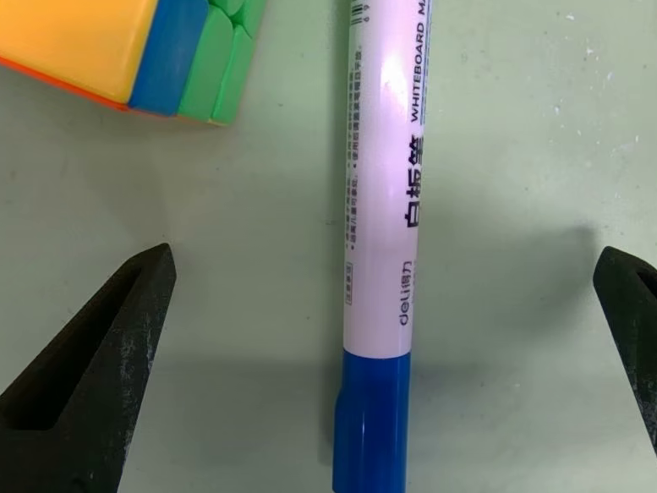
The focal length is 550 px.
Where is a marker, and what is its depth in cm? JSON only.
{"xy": [381, 236], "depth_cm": 11.5}
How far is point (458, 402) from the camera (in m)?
0.14
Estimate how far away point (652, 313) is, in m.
0.09
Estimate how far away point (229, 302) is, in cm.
13.2
